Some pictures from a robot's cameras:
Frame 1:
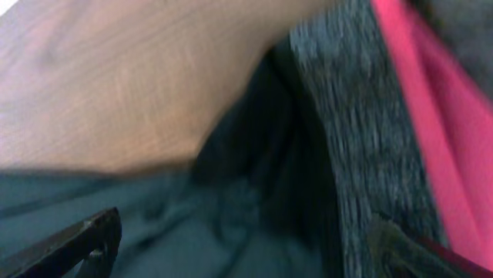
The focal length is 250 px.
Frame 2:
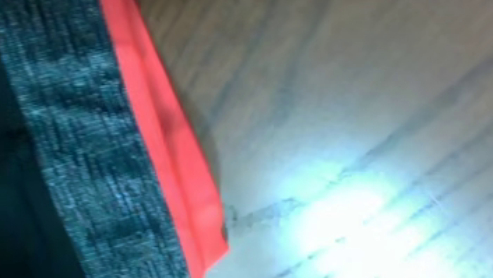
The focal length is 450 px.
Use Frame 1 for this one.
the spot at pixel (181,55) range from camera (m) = 0.186
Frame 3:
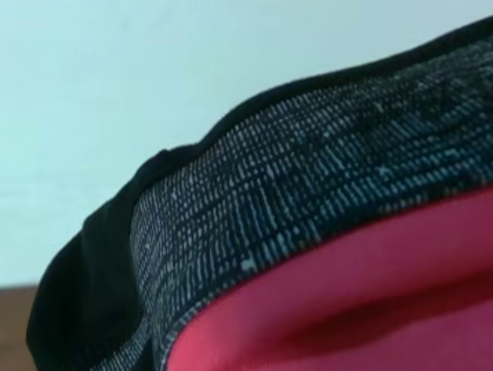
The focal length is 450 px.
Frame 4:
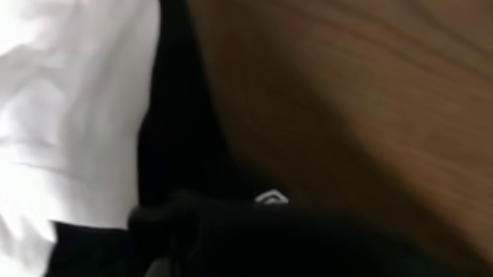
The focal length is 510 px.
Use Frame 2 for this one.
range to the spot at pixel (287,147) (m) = 0.190
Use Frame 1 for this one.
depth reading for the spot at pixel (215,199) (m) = 0.167
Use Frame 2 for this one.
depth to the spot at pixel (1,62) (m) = 0.166
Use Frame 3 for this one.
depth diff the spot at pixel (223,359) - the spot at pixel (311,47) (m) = -0.266
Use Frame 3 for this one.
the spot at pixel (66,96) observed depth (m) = 0.329
